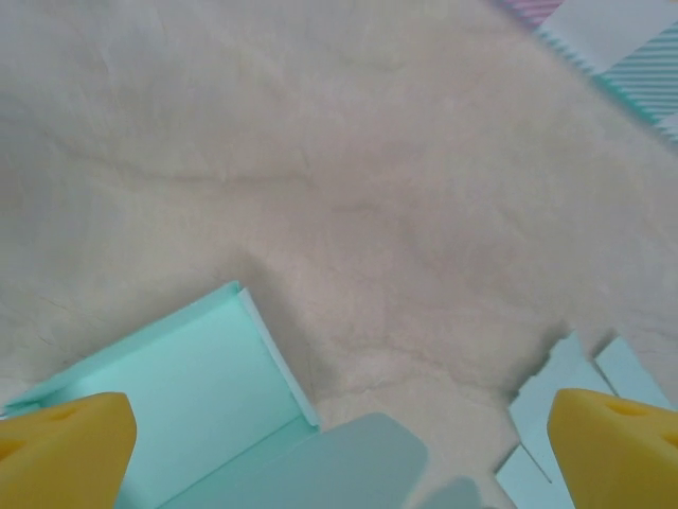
### How much left-right adjustment before the fingers are lined up with the box at (191, 408)?
Maybe 10.0 centimeters to the left.

### if the hand moves 30 centimeters straight ahead, does it still fall short of the box at (191, 408)
No.

